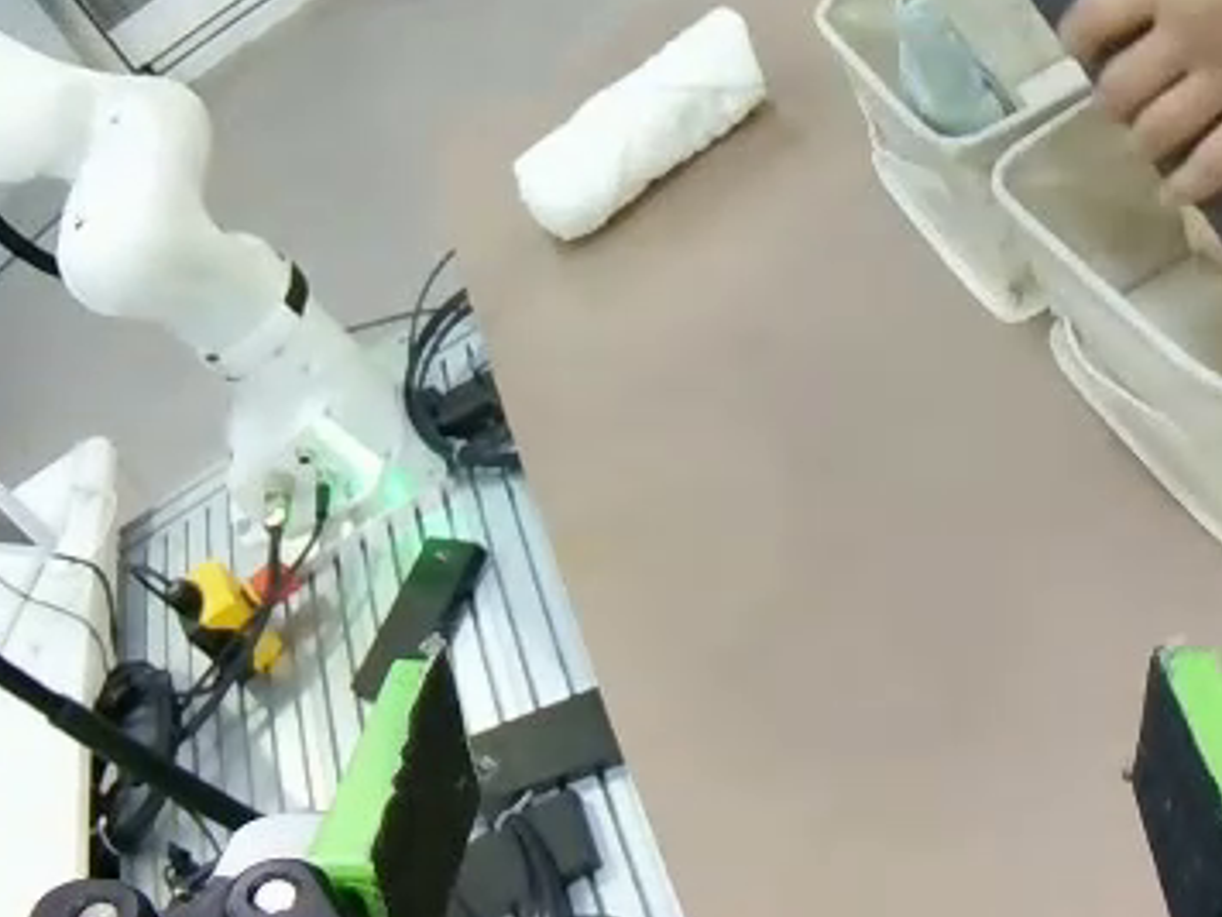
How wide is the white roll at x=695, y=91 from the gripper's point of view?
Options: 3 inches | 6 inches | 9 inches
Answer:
3 inches
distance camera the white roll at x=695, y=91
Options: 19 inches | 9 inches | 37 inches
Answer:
37 inches
